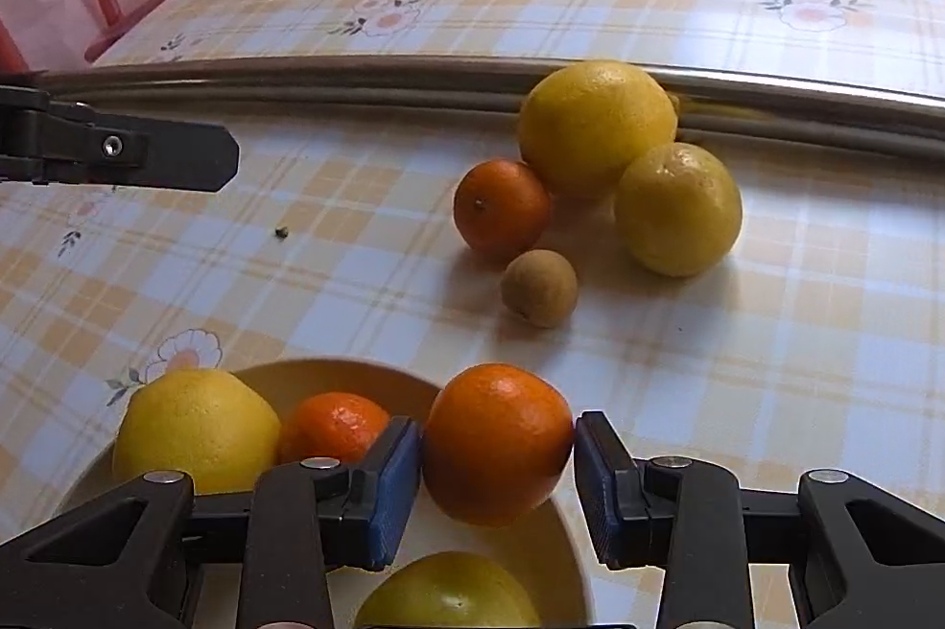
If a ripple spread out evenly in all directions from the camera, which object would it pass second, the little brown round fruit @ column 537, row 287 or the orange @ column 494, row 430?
the little brown round fruit

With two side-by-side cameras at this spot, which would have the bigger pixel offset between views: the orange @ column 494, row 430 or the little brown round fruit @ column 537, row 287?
the orange

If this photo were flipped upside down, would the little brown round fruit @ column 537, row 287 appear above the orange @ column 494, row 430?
no

